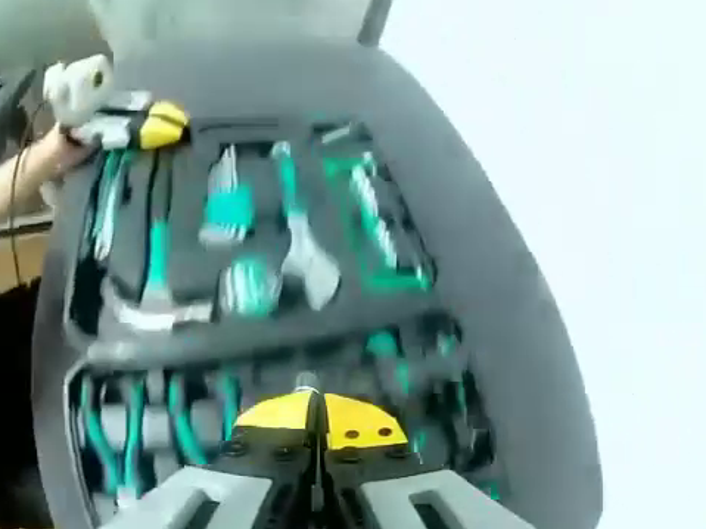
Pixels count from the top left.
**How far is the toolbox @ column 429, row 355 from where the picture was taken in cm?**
29cm.

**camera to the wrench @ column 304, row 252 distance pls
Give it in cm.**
29cm.

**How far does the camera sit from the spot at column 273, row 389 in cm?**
23cm.

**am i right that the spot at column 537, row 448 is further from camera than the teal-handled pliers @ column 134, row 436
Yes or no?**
Yes.

